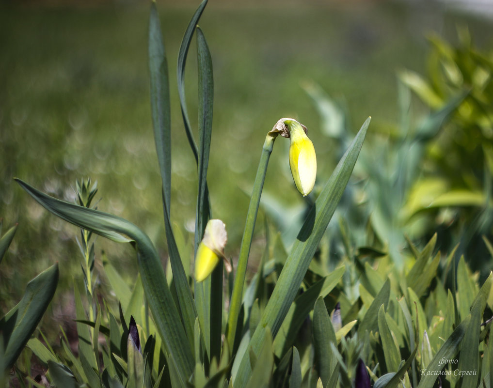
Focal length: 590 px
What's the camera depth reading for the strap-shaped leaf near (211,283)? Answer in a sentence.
The depth is 15.4in.
